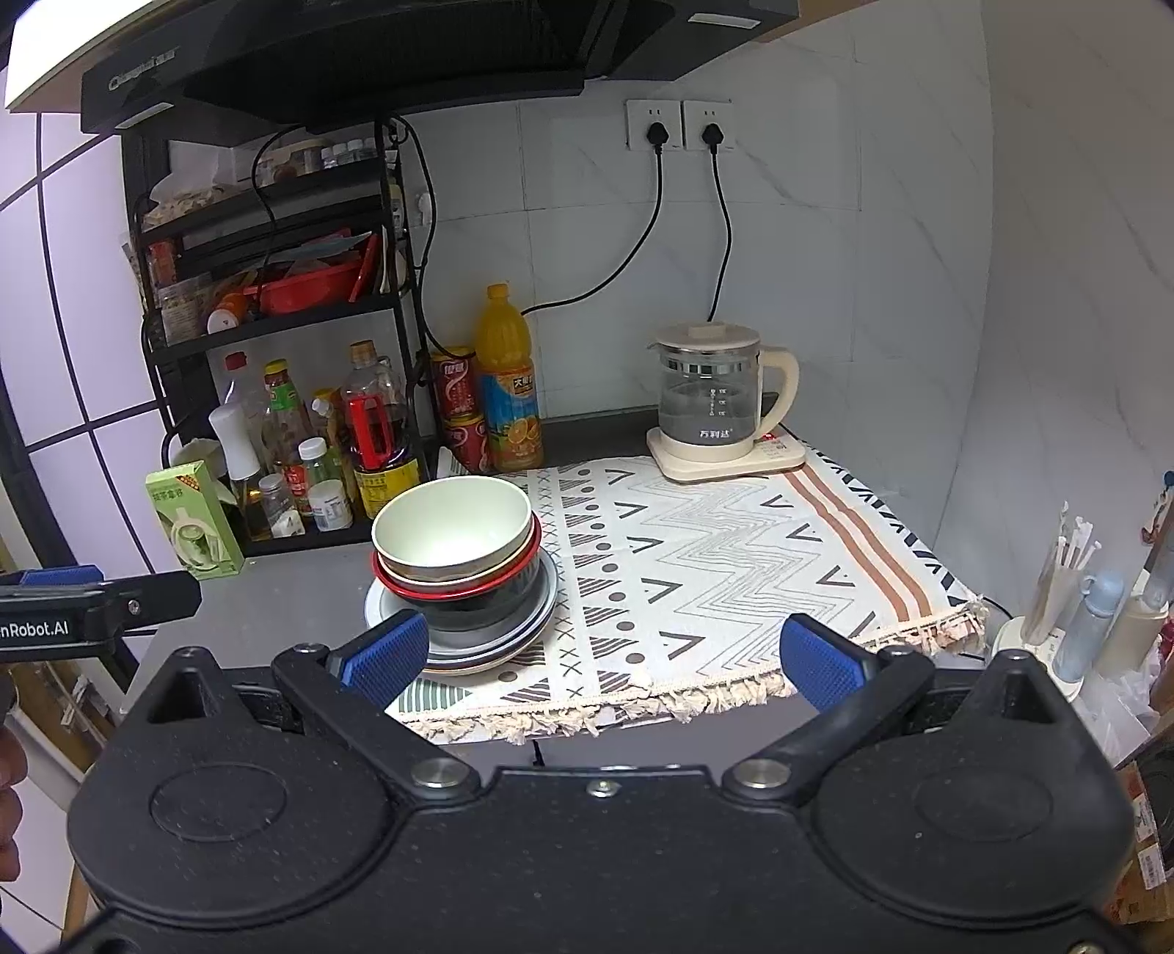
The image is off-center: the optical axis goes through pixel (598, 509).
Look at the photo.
Prompt: position of the orange juice bottle wrt camera, x right, y down, z forward, units millimetres?
Response: (-138, -209, 748)

